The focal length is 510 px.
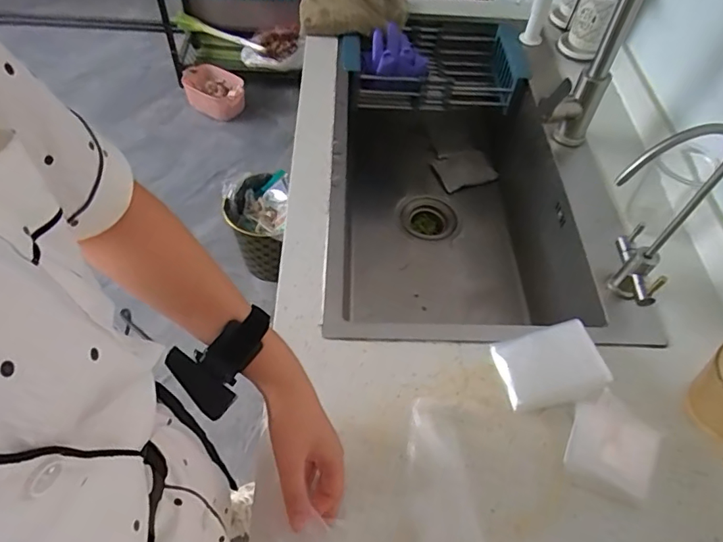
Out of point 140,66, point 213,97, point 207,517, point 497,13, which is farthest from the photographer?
point 140,66

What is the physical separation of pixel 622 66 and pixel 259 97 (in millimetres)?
1484

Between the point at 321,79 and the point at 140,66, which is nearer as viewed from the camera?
the point at 321,79

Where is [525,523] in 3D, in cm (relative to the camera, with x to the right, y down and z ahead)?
(16.1, 24.8, 49.8)

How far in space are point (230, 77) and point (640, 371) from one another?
70.27 inches

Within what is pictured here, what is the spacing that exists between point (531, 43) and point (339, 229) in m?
0.61

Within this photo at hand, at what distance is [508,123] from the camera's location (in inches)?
40.08

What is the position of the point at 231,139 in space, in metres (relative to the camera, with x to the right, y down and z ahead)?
(-0.489, -0.494, 1.902)

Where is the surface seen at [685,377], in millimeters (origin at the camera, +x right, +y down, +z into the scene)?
(379, 124, 591)

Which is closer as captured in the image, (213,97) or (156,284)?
(156,284)

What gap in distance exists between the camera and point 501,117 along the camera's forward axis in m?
1.01

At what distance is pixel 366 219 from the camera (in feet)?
3.29

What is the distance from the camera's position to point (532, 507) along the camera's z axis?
50.5cm

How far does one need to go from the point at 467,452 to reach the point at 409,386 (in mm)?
93

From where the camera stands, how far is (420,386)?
1.877ft

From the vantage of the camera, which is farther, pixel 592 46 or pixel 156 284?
pixel 592 46

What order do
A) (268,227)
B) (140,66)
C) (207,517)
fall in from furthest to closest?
(140,66), (268,227), (207,517)

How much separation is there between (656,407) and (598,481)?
0.411 ft

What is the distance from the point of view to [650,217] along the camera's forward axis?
0.73 meters

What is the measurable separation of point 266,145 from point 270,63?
38.5 cm

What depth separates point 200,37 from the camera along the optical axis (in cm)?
215.4

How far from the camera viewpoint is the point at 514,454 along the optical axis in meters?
0.53

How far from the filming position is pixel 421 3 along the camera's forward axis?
105.9cm
